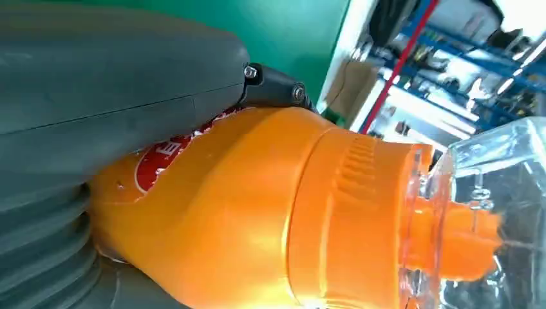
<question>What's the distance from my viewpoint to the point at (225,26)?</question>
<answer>Approx. 0.41 m.</answer>
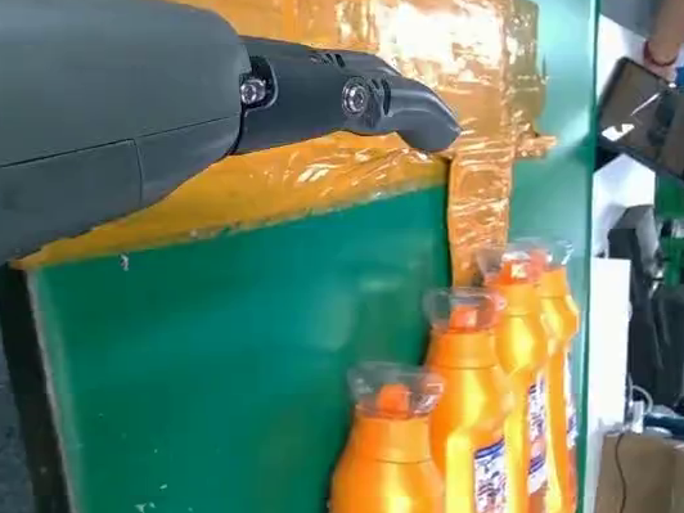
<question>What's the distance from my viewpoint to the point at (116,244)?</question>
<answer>Approx. 0.25 m.</answer>
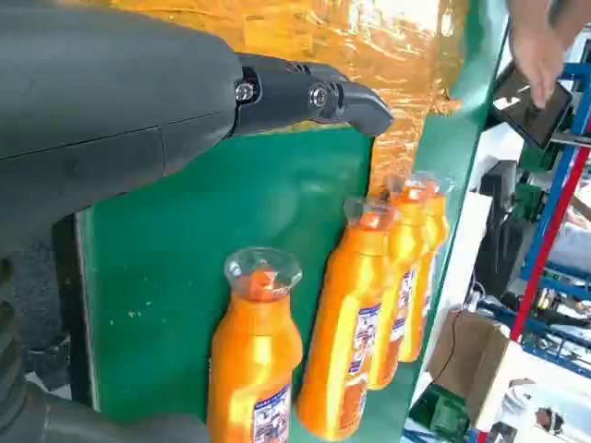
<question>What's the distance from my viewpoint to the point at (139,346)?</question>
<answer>Approx. 0.30 m.</answer>
